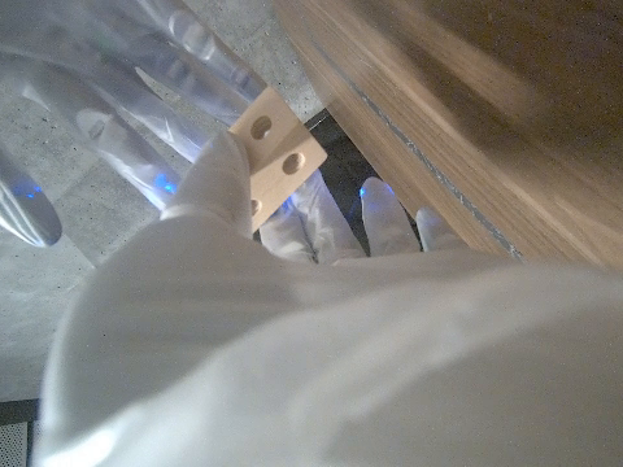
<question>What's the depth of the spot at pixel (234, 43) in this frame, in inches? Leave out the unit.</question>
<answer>26</answer>
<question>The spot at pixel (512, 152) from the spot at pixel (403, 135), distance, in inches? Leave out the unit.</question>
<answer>7</answer>
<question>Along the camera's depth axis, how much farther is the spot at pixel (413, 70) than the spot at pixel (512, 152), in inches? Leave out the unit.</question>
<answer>2</answer>
